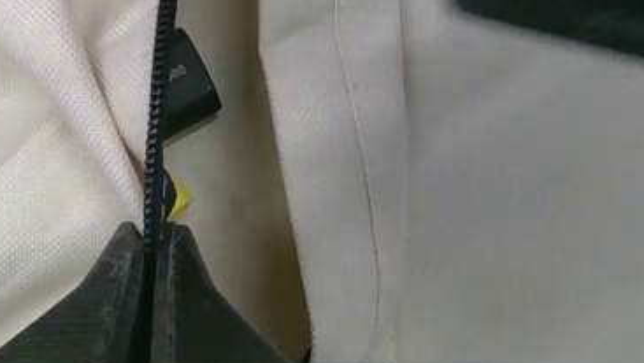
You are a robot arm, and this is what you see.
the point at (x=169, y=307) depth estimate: 3.8 inches
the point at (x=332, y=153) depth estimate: 7.1 inches
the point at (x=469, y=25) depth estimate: 8.2 inches
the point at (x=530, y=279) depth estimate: 8.6 inches
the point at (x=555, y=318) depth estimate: 8.6 inches
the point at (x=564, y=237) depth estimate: 8.5 inches
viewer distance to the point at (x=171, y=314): 3.7 inches
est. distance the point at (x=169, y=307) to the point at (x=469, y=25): 5.4 inches
